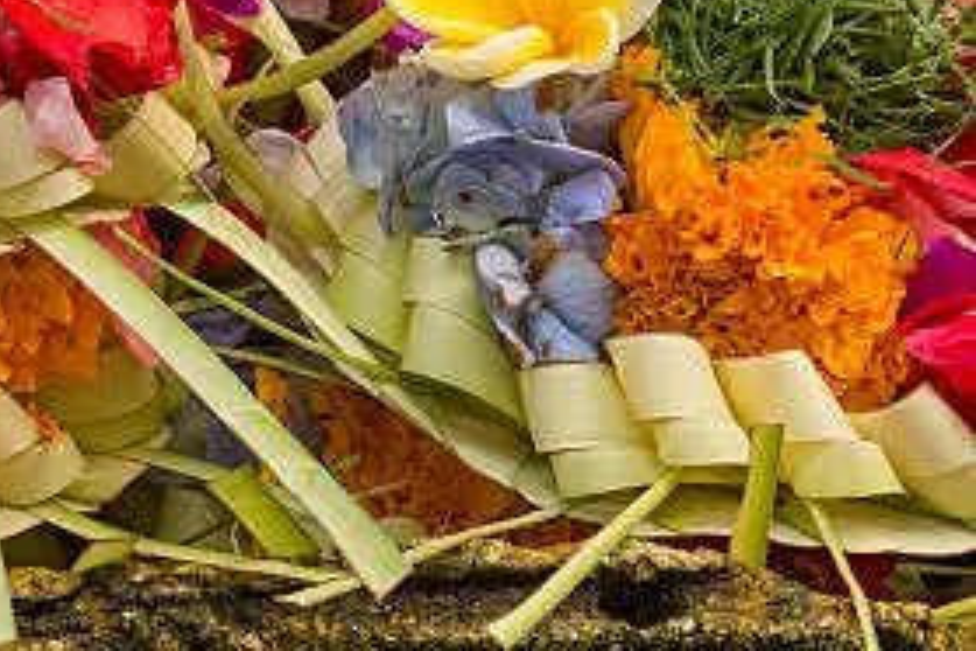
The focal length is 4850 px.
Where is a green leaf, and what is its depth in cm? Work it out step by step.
Pixel: (229, 400)
Opposite edges: (47, 218), (400, 579)
Span in the image = sqrt((400 - 47)^2 + (579 - 218)^2) = 505 px
Physical span ≈ 7.7 cm
Depth = focal length * physical span / span in the image = 4850 * 7.7 / 505 = 74.0 cm
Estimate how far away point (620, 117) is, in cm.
78.0
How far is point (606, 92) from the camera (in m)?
0.783
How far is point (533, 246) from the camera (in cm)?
77.4
